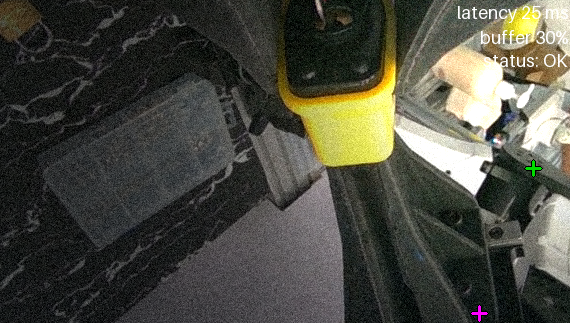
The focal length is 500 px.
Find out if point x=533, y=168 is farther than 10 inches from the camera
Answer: yep
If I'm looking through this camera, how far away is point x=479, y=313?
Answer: 7.1 inches
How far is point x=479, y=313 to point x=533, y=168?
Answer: 13.8 inches
